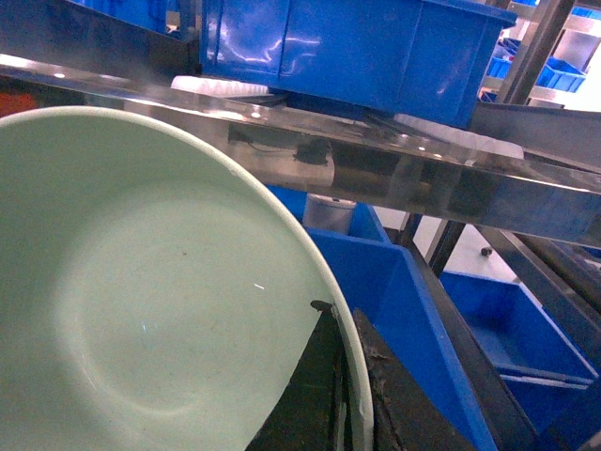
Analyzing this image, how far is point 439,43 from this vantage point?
1.901 ft

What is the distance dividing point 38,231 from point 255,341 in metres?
0.070

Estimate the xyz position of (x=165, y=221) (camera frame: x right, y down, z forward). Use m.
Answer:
(-0.042, -0.003, 0.110)

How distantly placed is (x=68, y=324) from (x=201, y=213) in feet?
0.195

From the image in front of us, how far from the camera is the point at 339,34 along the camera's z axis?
0.578 meters

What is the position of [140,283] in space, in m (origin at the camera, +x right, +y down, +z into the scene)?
(-0.053, 0.016, 0.117)

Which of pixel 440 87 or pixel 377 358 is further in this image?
pixel 440 87

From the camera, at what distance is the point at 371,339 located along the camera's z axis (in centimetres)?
8.2

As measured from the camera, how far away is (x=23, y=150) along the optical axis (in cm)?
8.4

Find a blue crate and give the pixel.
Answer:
(346, 47)

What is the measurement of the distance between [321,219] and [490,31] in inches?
21.71

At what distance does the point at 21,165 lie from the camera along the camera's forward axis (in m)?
0.089

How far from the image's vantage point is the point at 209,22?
1.917ft

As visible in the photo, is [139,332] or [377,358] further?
[139,332]

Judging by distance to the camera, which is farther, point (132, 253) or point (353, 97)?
point (353, 97)

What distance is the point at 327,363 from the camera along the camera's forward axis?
7.4 centimetres

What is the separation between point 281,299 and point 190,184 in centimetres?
3.9

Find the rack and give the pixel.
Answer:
(376,160)

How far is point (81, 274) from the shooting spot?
0.384 ft
